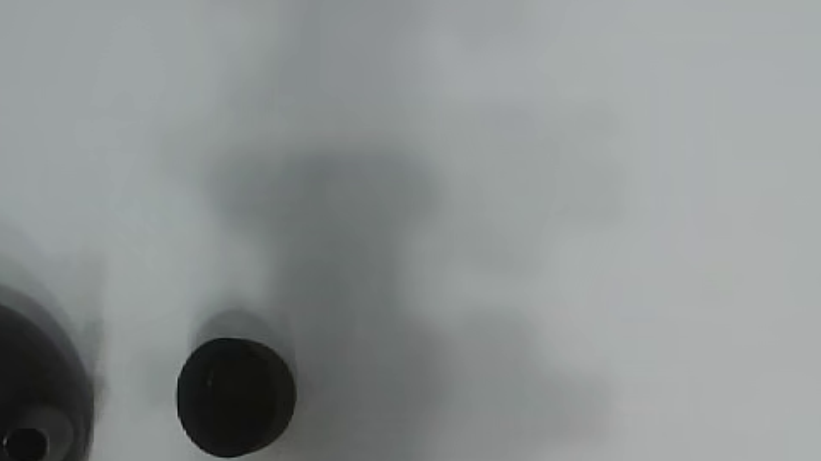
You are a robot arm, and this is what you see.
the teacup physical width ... 4.7 centimeters
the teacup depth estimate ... 32.3 centimeters
